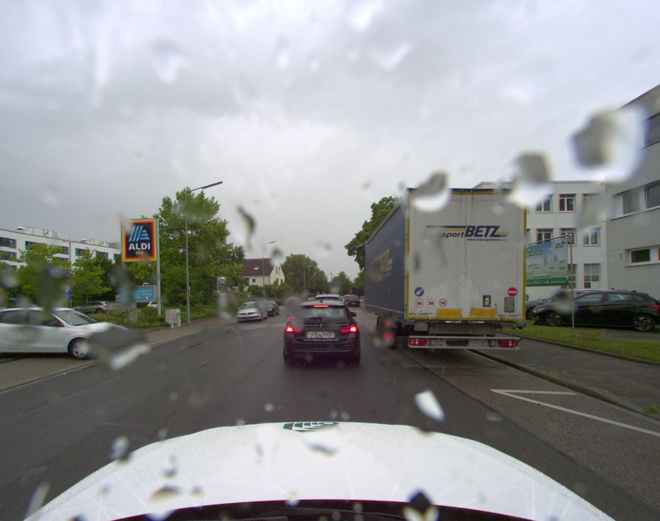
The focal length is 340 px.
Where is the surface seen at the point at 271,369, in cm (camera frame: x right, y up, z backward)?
(-124, -224, -677)

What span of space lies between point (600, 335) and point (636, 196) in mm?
17483

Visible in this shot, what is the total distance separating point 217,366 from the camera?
7346mm

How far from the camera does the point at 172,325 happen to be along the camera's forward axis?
17.9 m

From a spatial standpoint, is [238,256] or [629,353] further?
[238,256]

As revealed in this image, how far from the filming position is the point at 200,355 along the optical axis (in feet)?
29.0

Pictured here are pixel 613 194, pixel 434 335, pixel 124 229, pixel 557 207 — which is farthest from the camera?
pixel 557 207

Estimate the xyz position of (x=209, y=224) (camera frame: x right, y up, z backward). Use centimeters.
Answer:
(-1140, 321, -3132)

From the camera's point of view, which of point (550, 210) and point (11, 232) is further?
point (11, 232)

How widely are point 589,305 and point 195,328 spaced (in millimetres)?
17887

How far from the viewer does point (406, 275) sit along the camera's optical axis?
295 inches

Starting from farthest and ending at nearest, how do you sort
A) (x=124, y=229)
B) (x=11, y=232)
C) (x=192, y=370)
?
(x=11, y=232)
(x=124, y=229)
(x=192, y=370)

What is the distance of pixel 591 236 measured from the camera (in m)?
38.2

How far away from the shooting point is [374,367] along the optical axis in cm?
698

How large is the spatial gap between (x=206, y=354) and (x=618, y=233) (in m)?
25.7

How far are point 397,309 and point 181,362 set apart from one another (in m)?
5.35

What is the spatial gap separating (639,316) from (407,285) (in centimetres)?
1118

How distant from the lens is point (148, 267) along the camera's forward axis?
2888cm

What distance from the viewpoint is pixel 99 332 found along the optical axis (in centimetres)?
934

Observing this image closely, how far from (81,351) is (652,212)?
28.3 m

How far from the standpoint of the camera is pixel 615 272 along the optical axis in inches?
898

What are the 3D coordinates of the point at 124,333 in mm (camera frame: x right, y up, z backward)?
(-6464, -2265, -9986)

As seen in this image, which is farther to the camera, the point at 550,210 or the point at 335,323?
the point at 550,210
